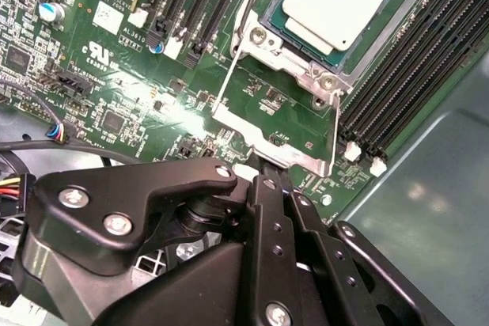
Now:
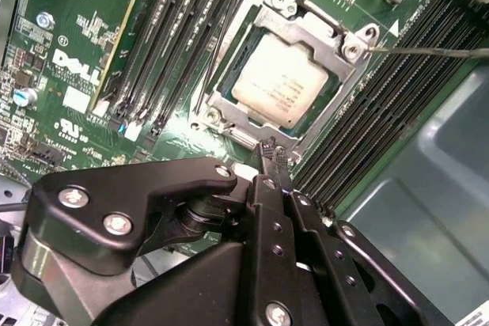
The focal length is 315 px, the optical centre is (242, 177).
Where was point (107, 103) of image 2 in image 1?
[145, 13]
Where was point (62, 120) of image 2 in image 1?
[91, 43]
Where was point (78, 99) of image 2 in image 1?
[110, 17]
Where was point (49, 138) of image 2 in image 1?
[76, 66]
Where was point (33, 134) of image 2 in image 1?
[58, 61]
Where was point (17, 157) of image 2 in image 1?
[39, 88]
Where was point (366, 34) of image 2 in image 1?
out of view
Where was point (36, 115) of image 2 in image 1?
[63, 36]
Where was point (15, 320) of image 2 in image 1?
hidden
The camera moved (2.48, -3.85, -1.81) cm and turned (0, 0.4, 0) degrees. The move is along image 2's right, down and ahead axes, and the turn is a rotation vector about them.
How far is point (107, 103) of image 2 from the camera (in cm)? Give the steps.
Same point in image 1: (145, 13)
Lens distortion: small
With the camera's turn undone = (145, 13) rotated by (0, -0.4, 0) degrees = (143, 13)
Parallax in y = 13 - 103 = -90 px
Pixels from centre = 13 - 177 = -164 px
Depth = (focal length * move down - pixels from centre * move ahead) / parallax = (315 * (-3.85) - (-164) * (-1.81)) / (-90) = (-1212.75 - 296.84) / (-90) = -1509.59 / (-90) = 16.8 cm
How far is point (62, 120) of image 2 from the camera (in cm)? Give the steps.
Same point in image 1: (91, 43)
Lens distortion: small
With the camera's turn undone = (91, 43) rotated by (0, -0.4, 0) degrees = (88, 43)
Parallax in y = 43 - 120 = -77 px
Pixels from centre = 43 - 177 = -134 px
Depth = (focal length * move down - pixels from centre * move ahead) / parallax = (315 * (-3.85) - (-134) * (-1.81)) / (-77) = (-1212.75 - 242.54) / (-77) = -1455.29 / (-77) = 18.9 cm
